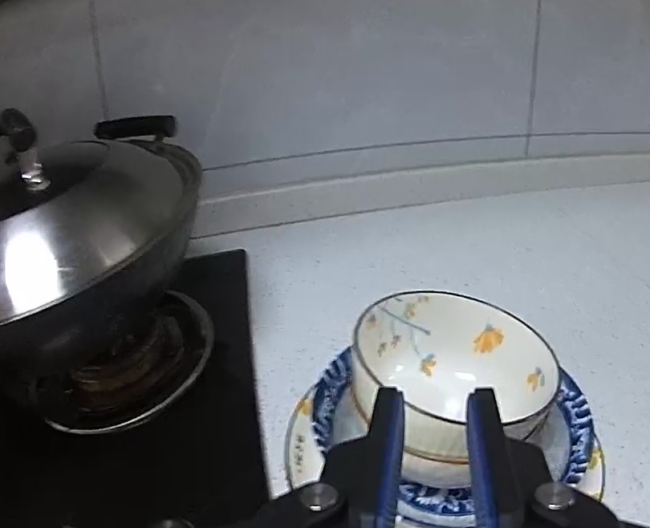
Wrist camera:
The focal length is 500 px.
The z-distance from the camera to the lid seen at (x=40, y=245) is 0.29 m.
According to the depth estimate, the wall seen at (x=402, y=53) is 0.58 m from the camera.
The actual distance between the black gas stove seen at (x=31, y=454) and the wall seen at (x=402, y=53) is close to 0.60 m.
